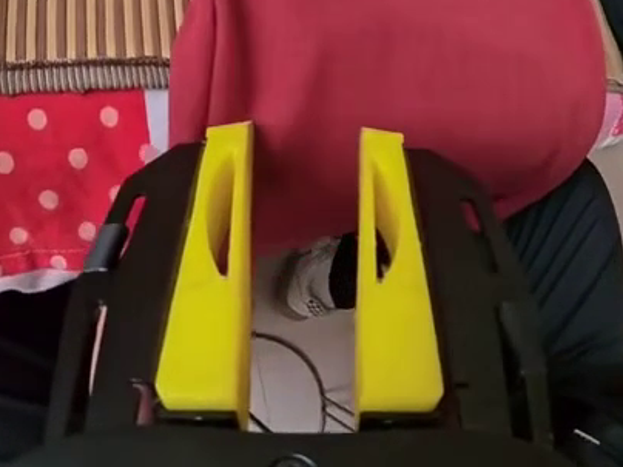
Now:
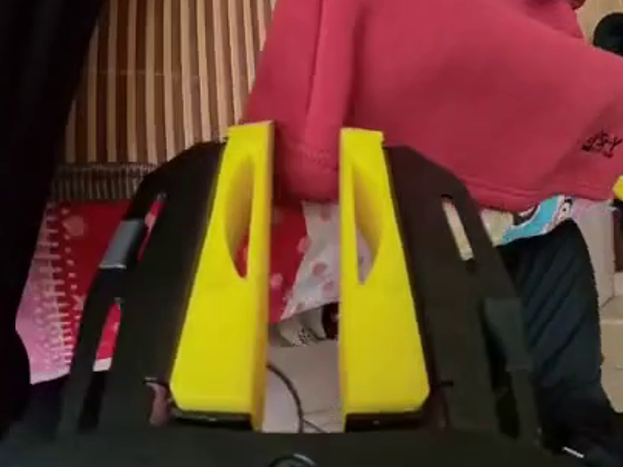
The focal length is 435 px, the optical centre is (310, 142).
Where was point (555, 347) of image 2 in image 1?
[572, 303]
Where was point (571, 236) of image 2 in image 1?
[587, 176]
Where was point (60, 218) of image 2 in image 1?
out of view
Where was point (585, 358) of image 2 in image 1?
[609, 313]
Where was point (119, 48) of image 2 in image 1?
out of view
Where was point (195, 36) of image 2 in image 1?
out of view
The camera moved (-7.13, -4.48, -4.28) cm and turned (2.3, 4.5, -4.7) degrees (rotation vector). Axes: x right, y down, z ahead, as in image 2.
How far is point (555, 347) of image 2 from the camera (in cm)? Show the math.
In image 1: (572, 303)
Lens distortion: too large to triangulate
Depth by eye ≈ 47.0 cm
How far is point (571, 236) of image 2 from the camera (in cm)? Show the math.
In image 1: (587, 176)
Lens distortion: too large to triangulate
Depth by eye ≈ 56.8 cm
